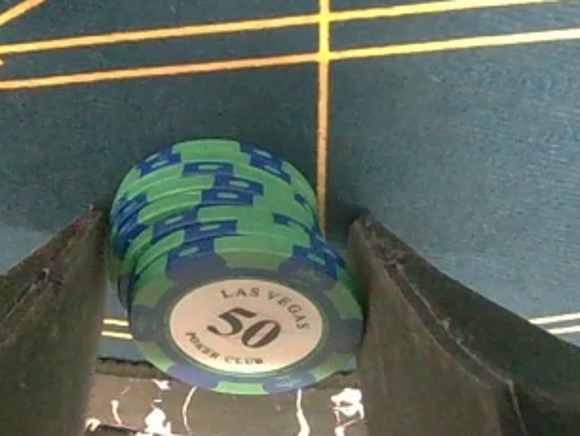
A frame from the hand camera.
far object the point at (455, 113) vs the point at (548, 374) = the point at (455, 113)
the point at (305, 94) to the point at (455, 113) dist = 1.0 in
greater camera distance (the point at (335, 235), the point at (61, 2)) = the point at (335, 235)
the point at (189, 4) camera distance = 4.5 in
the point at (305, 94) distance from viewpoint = 5.0 in
